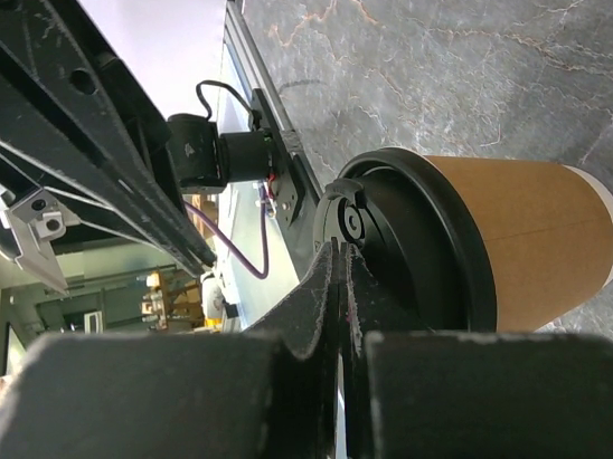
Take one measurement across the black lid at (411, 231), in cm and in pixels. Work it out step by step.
True span ≈ 6.2 cm
Opposite edges: (340, 177), (494, 293)
Span in pixels = √((494 - 340)² + (293 - 177)²) = 193 px
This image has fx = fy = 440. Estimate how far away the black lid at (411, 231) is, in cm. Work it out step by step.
Depth = focal length × true span / span in pixels = 440 × 6.2 / 193 = 14.1 cm
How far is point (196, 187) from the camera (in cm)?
49.0
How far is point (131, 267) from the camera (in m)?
5.200
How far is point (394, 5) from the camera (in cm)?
30.2
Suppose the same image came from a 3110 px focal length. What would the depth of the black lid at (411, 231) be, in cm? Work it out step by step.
Depth = focal length × true span / span in pixels = 3110 × 6.2 / 193 = 99.9 cm
